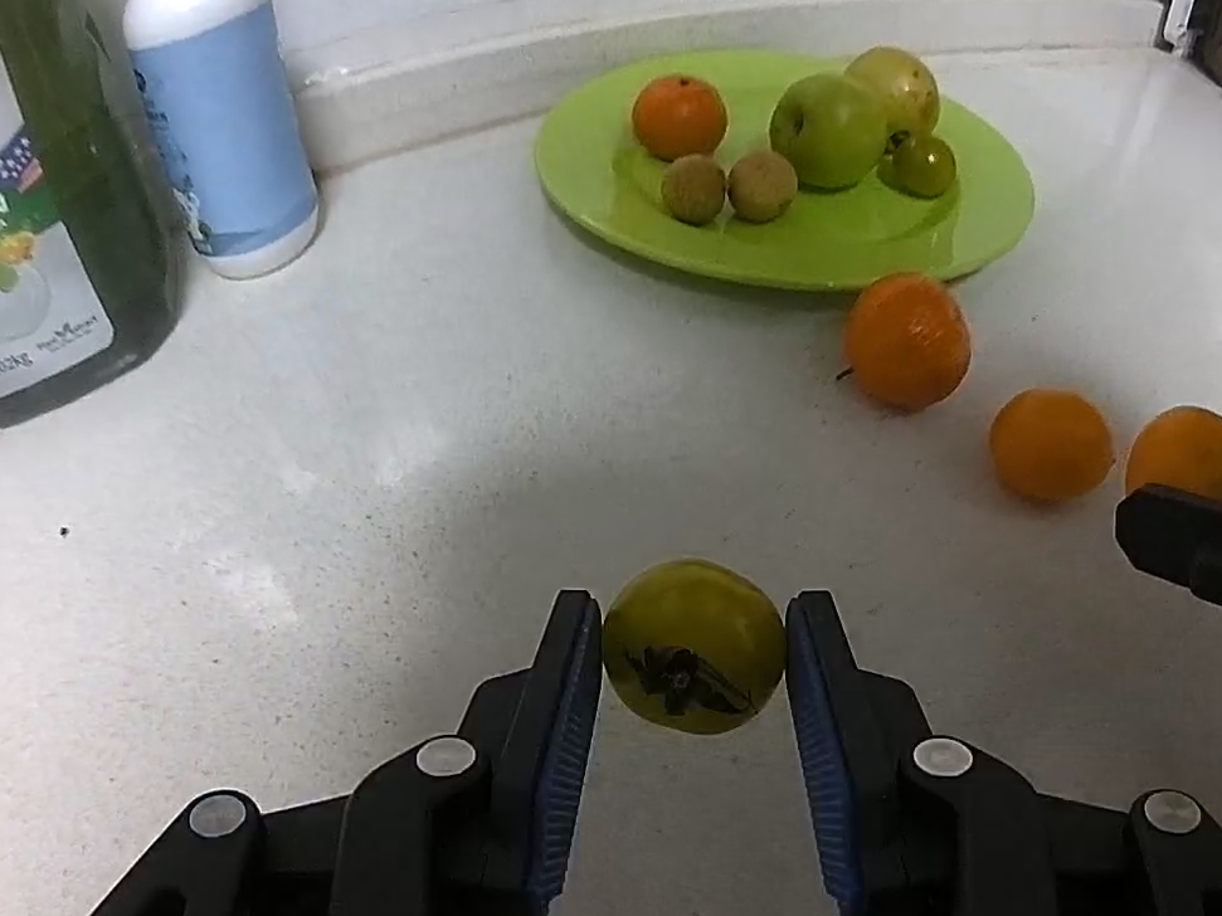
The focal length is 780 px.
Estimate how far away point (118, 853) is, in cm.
12.9
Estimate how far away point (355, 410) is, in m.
0.235
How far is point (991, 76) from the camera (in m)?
0.458
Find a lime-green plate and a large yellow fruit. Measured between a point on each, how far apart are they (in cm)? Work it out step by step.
Lime-green plate: pixel (837, 240), depth ≈ 29.5 cm
Large yellow fruit: pixel (690, 638), depth ≈ 11.2 cm
Gap in the image plane ≈ 11.7 cm
Depth gap = 29.5 - 11.2 = 18.3 cm
Distance = √(gap in the image plane² + depth gap²) = √(11.7² + 18.3²) = 21.7 cm
